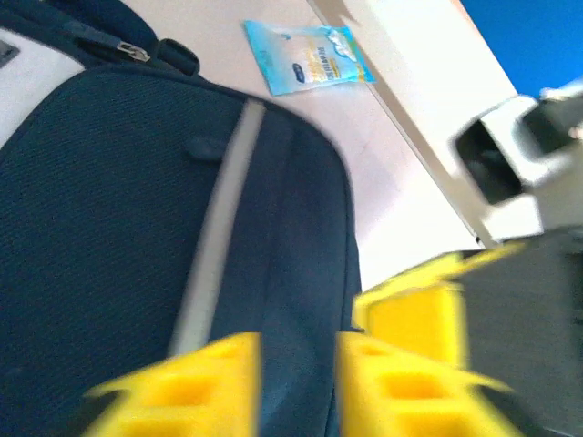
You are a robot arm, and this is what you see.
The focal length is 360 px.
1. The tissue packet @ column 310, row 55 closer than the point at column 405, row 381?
No.
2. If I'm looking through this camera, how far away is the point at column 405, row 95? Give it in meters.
Measured from the camera, the point at column 405, row 95 is 0.559 m away.
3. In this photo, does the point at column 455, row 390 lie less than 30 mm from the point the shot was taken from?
No.
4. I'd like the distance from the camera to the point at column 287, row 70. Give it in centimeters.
The distance between the lens and the point at column 287, row 70 is 41.5 cm.
